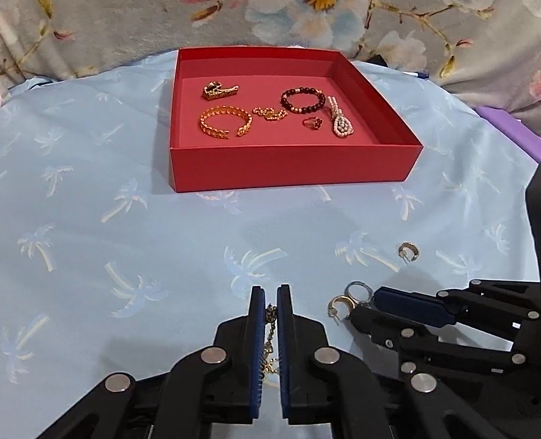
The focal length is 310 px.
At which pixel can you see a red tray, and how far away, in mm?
(296, 176), 281 mm

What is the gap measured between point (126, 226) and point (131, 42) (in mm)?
400

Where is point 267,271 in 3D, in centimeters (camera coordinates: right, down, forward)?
(-0.2, 3.7, 21.7)

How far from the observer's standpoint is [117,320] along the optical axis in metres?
0.17

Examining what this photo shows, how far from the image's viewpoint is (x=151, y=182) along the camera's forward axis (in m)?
0.27

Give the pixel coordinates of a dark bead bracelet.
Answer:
(303,100)

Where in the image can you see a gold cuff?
[225,123]

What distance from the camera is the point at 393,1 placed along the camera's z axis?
1.462ft

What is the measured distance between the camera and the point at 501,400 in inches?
3.05

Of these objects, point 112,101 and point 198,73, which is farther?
point 198,73

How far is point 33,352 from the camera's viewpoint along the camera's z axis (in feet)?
0.46

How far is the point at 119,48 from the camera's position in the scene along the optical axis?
17.43 inches

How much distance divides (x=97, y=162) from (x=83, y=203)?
0.203ft

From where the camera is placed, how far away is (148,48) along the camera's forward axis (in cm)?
46.2

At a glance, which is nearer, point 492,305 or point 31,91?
point 492,305

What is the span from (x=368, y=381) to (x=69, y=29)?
60.3 centimetres

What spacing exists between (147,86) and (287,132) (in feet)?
0.73

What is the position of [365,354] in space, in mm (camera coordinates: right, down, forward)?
(59, 85, 176)

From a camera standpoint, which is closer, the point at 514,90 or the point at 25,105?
the point at 25,105

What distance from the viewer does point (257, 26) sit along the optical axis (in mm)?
474
